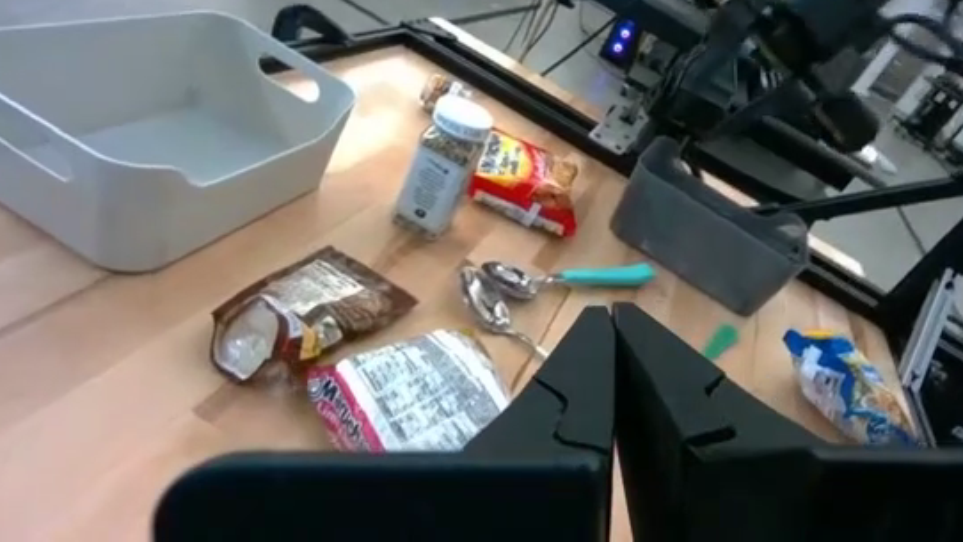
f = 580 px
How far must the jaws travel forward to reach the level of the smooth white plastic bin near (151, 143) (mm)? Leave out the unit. 308
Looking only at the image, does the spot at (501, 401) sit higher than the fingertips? no
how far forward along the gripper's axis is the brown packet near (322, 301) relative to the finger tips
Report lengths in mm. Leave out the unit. 219
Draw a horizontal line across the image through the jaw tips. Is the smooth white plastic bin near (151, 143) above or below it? above
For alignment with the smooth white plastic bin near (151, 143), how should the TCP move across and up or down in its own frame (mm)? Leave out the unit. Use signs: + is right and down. -300, 27
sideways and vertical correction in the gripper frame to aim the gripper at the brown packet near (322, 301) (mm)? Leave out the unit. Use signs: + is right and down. -153, 107
